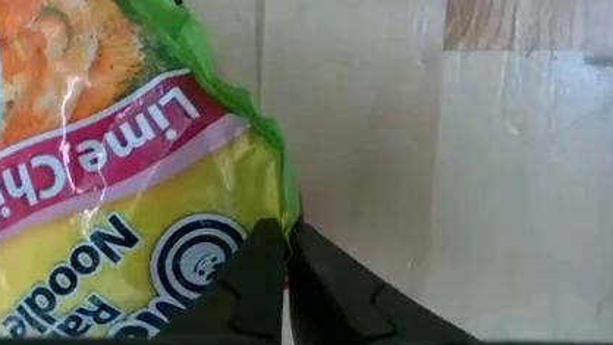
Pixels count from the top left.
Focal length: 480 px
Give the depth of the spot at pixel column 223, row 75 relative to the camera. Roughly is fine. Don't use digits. Five inches
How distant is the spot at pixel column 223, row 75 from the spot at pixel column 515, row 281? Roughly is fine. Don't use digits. Three inches
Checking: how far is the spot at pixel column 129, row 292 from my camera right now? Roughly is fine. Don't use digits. Four inches
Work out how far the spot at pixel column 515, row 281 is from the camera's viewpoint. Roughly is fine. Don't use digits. Four inches
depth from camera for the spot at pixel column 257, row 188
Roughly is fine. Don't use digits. Four inches
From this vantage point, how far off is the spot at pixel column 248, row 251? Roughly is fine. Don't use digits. Three inches
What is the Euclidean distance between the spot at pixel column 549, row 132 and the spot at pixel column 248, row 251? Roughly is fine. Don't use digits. Three inches
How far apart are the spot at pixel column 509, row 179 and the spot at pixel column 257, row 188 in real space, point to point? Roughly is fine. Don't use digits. Two inches
